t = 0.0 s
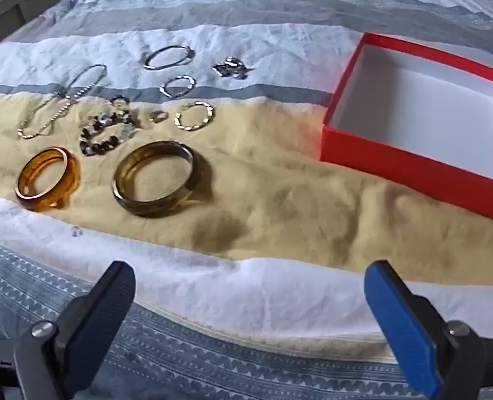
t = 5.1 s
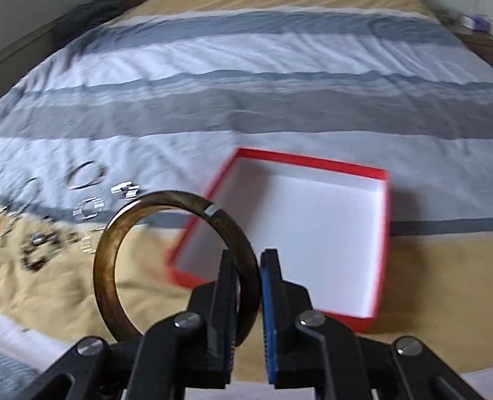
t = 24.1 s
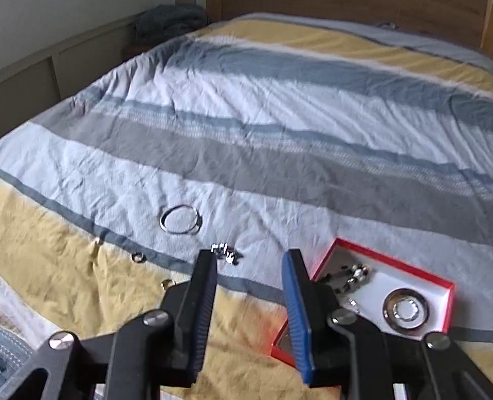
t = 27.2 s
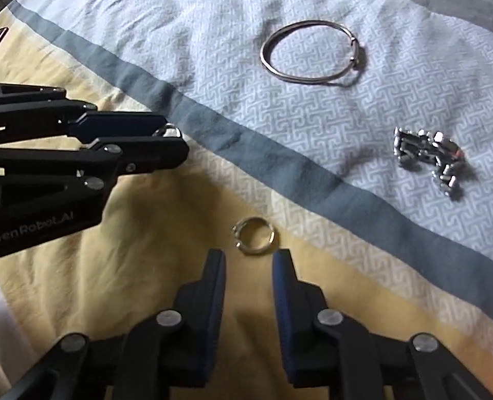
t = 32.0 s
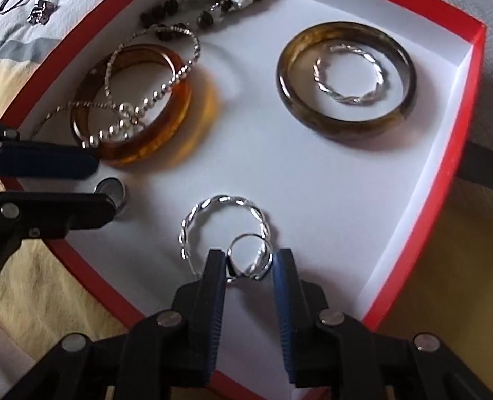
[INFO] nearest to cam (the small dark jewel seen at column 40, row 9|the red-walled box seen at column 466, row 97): the red-walled box
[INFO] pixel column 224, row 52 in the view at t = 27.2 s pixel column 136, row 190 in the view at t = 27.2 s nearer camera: pixel column 136, row 190 in the view at t = 27.2 s
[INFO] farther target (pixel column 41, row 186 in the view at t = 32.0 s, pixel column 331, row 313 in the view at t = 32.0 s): pixel column 41, row 186 in the view at t = 32.0 s
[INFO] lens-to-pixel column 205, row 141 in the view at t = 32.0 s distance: 6 in
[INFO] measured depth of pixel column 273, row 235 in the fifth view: 5 in
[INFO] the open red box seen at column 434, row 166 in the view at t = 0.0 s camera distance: 7 in
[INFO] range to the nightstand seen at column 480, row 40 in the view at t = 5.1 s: 48 in
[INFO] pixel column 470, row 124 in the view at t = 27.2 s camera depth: 6 in
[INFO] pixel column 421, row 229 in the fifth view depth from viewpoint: 4 in
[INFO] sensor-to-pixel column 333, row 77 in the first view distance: 13 in
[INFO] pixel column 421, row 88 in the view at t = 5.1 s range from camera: 23 in
